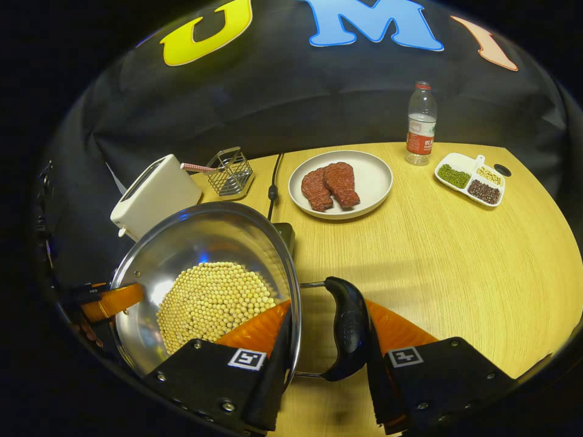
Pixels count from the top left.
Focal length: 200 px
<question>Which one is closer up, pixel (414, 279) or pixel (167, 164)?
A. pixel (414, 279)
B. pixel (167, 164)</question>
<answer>A. pixel (414, 279)</answer>
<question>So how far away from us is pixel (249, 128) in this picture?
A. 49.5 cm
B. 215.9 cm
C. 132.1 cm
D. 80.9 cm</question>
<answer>A. 49.5 cm</answer>
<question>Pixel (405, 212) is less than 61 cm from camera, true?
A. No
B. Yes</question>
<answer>B. Yes</answer>
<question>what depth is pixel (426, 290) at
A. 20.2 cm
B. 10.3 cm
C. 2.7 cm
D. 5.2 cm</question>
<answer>A. 20.2 cm</answer>
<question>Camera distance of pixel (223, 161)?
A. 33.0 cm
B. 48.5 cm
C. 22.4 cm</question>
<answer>B. 48.5 cm</answer>
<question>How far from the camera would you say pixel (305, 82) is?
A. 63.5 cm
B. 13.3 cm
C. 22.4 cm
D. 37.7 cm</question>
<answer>D. 37.7 cm</answer>
